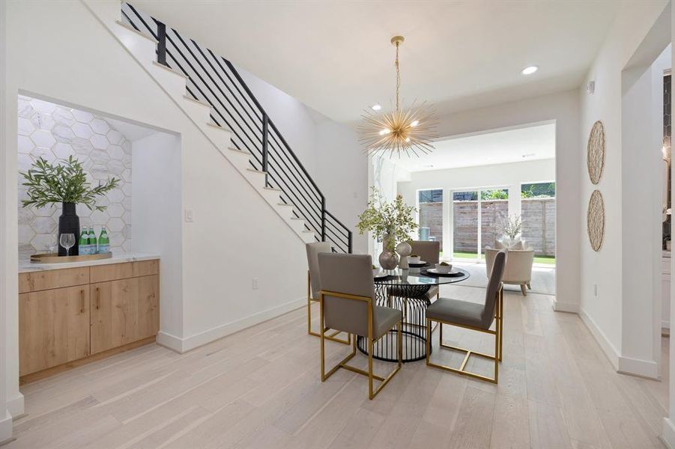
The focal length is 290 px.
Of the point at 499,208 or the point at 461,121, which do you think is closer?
the point at 461,121

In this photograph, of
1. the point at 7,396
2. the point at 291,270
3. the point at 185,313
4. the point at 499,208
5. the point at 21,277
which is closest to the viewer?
the point at 7,396

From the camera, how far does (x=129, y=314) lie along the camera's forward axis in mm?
2668

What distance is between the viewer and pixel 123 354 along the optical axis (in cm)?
264

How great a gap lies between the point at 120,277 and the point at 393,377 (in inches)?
100.0

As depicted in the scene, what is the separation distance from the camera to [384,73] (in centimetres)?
332

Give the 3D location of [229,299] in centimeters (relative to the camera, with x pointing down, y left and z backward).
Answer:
(81, 117, -309)

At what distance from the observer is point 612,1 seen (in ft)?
7.32

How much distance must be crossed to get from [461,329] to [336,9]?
3323mm

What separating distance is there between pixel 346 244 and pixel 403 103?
101 inches

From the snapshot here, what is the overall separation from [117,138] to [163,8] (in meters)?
1.45

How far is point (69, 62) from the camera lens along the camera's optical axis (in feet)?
6.61

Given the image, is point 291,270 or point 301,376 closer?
point 301,376

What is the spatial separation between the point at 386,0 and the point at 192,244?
2677mm

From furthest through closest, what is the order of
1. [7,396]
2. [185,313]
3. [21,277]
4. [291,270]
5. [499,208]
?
[499,208], [291,270], [185,313], [21,277], [7,396]

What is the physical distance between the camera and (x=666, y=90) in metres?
2.95

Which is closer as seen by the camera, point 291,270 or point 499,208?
point 291,270

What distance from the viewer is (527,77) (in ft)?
11.1

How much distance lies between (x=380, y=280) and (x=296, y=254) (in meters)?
1.89

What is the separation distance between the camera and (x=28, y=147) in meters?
2.49

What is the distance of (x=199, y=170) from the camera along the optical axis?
9.25 ft

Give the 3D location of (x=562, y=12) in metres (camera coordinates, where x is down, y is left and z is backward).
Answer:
(-1.75, -1.85, -2.35)

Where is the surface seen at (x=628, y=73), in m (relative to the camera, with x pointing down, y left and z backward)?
(-1.20, -2.32, -2.28)
